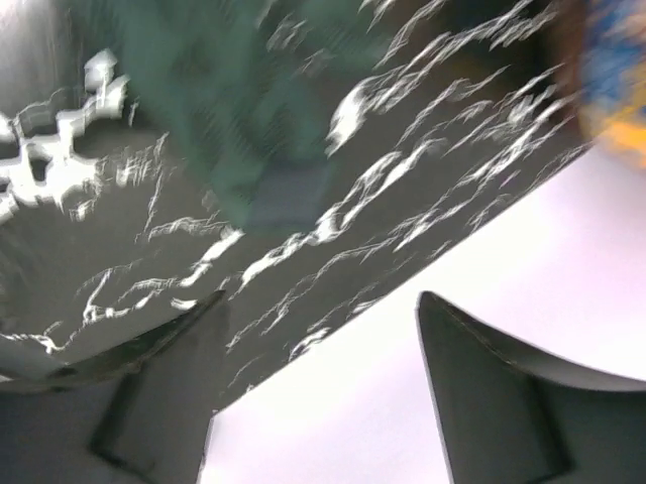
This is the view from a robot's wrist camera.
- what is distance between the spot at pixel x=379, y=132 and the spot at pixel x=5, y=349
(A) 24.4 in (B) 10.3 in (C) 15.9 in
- (B)
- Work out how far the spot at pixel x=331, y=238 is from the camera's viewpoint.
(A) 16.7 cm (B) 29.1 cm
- (B)
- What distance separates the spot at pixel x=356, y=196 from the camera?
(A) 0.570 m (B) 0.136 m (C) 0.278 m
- (C)
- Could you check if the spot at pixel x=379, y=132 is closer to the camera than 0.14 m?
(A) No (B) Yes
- (A)
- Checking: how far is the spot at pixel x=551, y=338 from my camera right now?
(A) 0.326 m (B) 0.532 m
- (A)
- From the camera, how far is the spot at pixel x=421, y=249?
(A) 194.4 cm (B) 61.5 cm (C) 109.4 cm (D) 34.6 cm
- (D)
